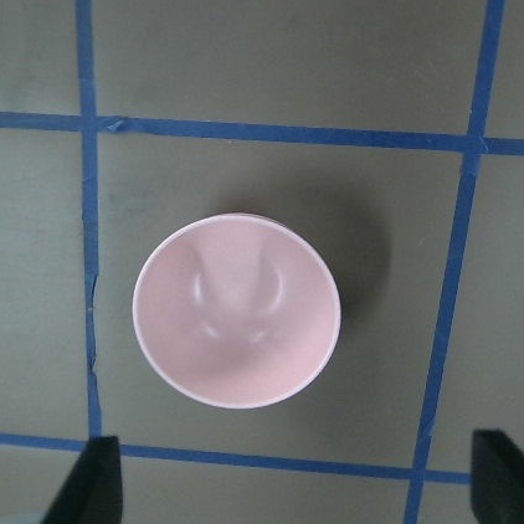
**What's the fingertip-to-target distance if the target is the small pink bowl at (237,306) in inches?**
It measures 8.6 inches.

